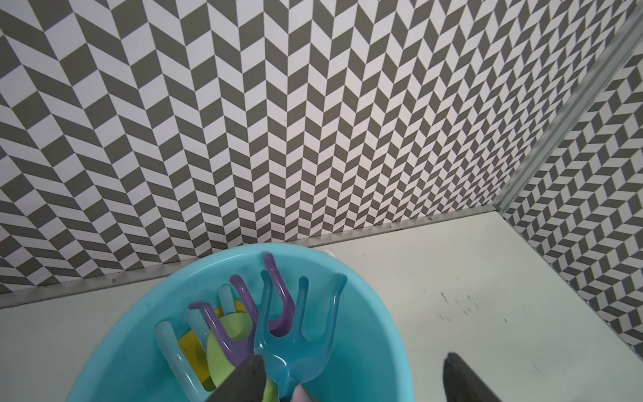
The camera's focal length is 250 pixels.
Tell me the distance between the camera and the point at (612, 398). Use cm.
36.4
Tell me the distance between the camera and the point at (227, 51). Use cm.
27.5
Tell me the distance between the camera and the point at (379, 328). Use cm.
20.3
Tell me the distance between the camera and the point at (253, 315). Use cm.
22.3
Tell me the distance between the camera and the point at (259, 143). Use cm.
35.7
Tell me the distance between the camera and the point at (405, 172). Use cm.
49.8
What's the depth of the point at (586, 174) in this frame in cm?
52.8
